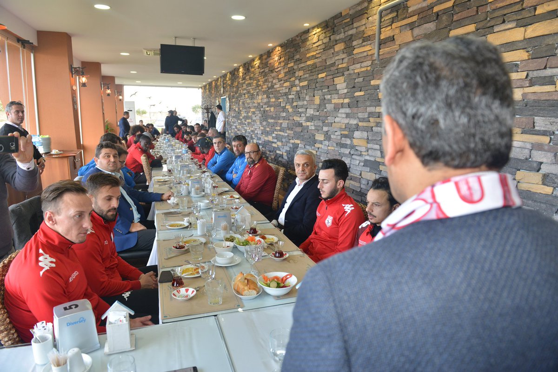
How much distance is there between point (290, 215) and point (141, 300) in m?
1.78

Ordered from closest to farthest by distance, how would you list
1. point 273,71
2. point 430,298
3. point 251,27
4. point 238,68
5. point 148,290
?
1. point 430,298
2. point 148,290
3. point 251,27
4. point 273,71
5. point 238,68

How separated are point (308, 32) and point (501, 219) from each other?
20.6 feet

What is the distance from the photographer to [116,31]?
6824 millimetres

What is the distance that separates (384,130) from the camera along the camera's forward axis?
0.63m

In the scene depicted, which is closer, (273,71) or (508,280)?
(508,280)

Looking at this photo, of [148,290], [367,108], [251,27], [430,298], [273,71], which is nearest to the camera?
[430,298]

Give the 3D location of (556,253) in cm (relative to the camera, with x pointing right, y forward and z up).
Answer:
(47, 60, -12)

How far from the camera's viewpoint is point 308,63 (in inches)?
245

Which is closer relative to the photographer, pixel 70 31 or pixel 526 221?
pixel 526 221

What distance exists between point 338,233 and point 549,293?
2.33 meters

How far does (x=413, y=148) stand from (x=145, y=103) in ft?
88.8

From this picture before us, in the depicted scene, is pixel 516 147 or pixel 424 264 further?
pixel 516 147

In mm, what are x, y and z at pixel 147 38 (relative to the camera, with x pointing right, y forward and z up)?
(-2779, 7406, 3129)

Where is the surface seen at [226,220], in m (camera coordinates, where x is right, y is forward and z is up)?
(-0.40, 2.67, -0.26)

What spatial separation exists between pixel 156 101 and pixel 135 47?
57.6 feet

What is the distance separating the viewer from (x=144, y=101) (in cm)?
2506

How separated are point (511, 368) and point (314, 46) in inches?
237

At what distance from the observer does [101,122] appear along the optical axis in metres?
11.6

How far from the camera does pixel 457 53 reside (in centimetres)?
58

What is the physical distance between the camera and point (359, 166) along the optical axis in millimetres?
4734

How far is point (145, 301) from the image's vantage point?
228 cm

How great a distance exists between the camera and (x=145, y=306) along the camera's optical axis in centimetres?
224
